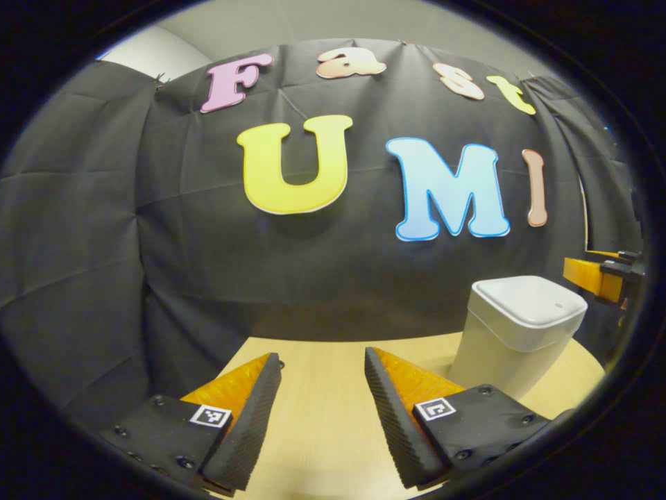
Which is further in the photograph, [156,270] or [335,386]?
[156,270]

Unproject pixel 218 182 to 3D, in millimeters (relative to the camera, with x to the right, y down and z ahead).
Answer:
(-375, -258, 634)

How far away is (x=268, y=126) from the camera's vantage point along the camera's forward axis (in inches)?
23.80

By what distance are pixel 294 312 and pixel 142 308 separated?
65.2 centimetres

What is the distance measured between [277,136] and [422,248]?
23.39 inches

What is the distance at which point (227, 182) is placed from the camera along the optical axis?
63.3cm

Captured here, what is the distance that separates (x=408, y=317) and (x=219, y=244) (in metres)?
0.669

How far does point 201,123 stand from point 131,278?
2.447ft

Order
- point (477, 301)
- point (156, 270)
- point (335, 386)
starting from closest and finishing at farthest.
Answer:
point (477, 301) → point (335, 386) → point (156, 270)

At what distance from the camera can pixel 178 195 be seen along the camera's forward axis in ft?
2.111

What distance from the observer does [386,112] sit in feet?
1.946

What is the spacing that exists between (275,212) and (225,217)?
17.5cm

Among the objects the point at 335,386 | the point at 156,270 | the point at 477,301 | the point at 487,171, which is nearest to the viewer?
the point at 477,301

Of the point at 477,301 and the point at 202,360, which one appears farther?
the point at 202,360

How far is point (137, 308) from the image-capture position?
59.2 centimetres

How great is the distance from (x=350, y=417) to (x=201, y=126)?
3.776ft

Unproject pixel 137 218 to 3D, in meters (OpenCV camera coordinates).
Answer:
(-0.818, -0.162, 0.660)

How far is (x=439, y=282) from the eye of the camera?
2.065 ft

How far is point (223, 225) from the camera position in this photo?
0.648 m

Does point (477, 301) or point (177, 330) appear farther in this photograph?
point (177, 330)

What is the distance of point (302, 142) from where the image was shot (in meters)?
0.618

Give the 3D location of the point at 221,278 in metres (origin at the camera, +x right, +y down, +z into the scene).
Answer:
(-0.370, 0.105, 0.669)

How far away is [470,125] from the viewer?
1.889 ft
